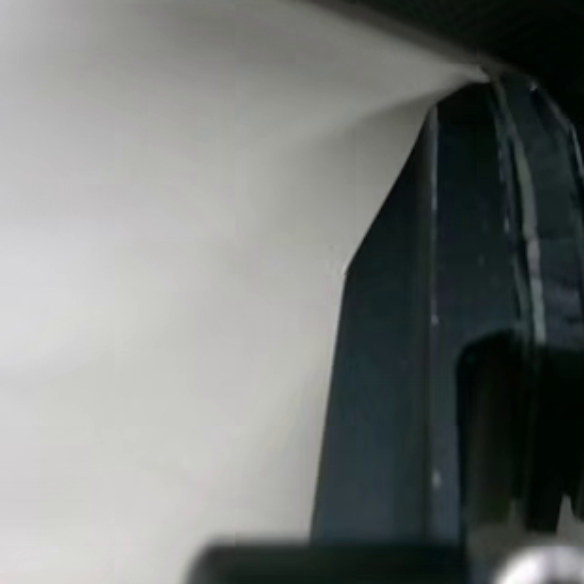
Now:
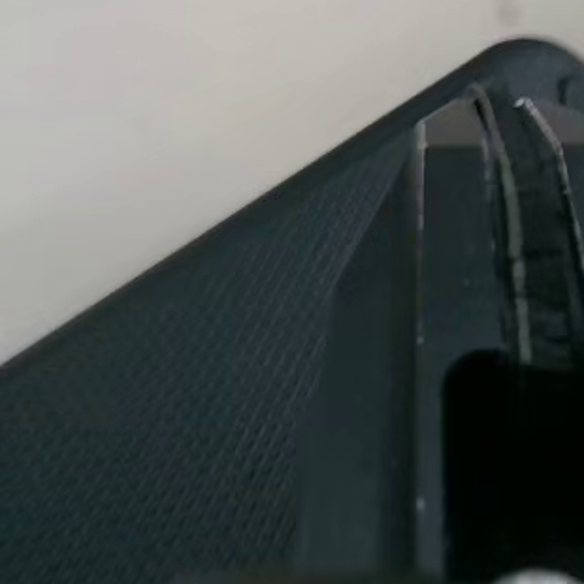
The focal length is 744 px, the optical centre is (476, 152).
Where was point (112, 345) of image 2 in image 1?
out of view
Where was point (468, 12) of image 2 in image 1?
out of view
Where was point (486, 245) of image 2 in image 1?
on the gripper
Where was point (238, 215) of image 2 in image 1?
out of view
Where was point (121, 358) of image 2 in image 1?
out of view
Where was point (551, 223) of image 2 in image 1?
on the gripper
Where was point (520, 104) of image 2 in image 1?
on the gripper
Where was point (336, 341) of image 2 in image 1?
on the gripper
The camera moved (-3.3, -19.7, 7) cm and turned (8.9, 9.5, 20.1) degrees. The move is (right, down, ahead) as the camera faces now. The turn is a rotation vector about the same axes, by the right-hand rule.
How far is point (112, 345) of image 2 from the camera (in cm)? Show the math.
Match in image 1: out of view, so can't triangulate
Depth ≈ 14.5 cm
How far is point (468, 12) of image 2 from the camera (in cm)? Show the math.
Match in image 1: out of view, so can't triangulate
Depth ≈ 25.1 cm
